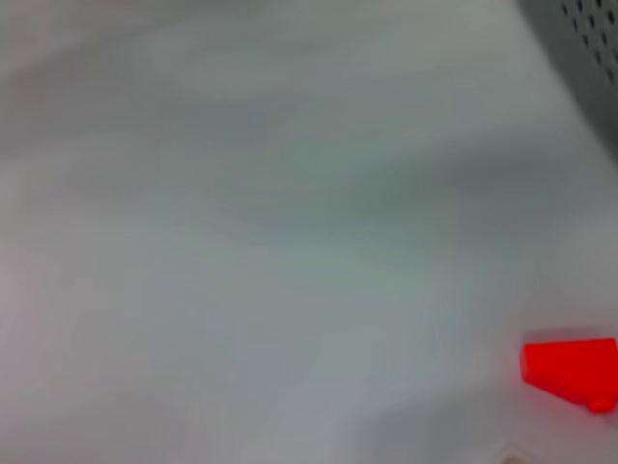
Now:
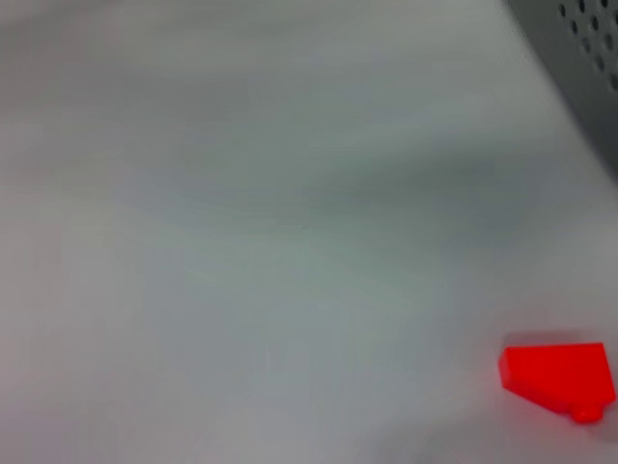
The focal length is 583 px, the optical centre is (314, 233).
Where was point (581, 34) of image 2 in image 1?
[581, 31]
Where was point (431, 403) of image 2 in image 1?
[452, 399]
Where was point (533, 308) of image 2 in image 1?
[548, 303]
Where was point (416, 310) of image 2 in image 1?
[435, 310]
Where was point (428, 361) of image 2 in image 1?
[448, 358]
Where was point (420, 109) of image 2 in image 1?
[432, 113]
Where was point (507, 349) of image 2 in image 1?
[525, 345]
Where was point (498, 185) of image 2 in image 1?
[511, 183]
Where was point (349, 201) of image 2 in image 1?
[366, 208]
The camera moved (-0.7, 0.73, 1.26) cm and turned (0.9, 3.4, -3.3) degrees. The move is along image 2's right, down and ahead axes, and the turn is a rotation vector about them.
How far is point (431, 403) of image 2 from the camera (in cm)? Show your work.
Same point in image 1: (452, 399)
Lens distortion: small
Corrected for the turn = (452, 399) rotated by (-0.9, -3.4, 3.3) degrees = (407, 414)
Shift in x = 407 - 431 = -24 px
Pixels from centre = 407 - 314 = 93 px
Depth = (focal length * move right - pixels from centre * move ahead) / shift = (583 * (-0.7) - 93 * 1.26) / (-24) = (-408.1 - 117.18) / (-24) = -525.28 / (-24) = 21.9 cm
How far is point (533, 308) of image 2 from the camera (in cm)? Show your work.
Same point in image 1: (548, 303)
Lens distortion: small
Corrected for the turn = (548, 303) rotated by (-0.9, -3.4, 3.3) degrees = (505, 323)
Shift in x = 505 - 533 = -28 px
Pixels from centre = 505 - 314 = 191 px
Depth = (focal length * move right - pixels from centre * move ahead) / shift = (583 * (-0.7) - 191 * 1.26) / (-28) = (-408.1 - 240.66) / (-28) = -648.76 / (-28) = 23.2 cm
